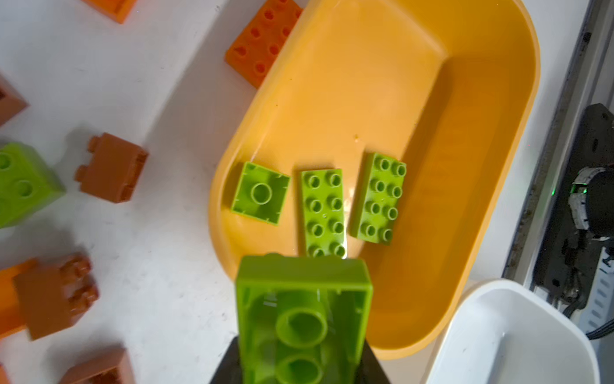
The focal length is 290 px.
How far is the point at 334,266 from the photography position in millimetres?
73

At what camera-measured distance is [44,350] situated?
17.3 centimetres

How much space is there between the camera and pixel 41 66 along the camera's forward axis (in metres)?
0.167

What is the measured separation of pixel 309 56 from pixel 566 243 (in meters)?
0.309

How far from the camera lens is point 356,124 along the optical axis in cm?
23.4

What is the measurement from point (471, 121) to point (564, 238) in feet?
0.568

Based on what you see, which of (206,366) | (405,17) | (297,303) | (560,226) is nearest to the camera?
(297,303)

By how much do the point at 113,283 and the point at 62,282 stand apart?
0.115ft

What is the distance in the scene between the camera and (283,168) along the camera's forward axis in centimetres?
21.4

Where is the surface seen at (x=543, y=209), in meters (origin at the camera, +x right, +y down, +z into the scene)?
(0.239, 0.016, 0.308)

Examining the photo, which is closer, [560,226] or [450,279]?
[450,279]

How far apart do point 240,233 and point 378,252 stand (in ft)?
0.366

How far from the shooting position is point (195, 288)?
0.199 m

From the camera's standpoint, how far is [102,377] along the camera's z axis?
168 mm

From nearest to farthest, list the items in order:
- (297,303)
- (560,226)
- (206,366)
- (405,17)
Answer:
(297,303), (206,366), (405,17), (560,226)

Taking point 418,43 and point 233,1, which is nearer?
point 233,1

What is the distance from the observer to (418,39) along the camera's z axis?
9.90 inches

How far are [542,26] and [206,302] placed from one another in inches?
15.94

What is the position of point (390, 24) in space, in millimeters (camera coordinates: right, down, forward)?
(69, -129, 242)

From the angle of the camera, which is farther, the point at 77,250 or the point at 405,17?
the point at 405,17

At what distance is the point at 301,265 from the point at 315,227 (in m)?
0.141

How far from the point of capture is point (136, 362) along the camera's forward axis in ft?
0.619

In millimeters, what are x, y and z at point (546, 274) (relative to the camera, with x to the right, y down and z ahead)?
(232, 74, 297)
